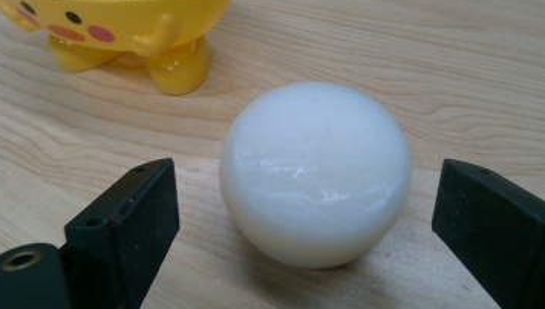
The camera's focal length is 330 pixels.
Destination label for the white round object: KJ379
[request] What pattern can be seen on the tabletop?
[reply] The tabletop has a light wood grain pattern.
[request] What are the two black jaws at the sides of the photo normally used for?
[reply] They are used for gripping and holding objects.
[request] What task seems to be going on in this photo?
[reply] Picking up a white round object
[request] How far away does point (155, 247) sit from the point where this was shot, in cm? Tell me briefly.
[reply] About 8.1 cm.
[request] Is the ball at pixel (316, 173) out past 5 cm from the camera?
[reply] Yes
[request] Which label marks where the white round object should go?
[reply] The white round object should go to the place labelled KJ379.
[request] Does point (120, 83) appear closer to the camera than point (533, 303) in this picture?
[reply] No
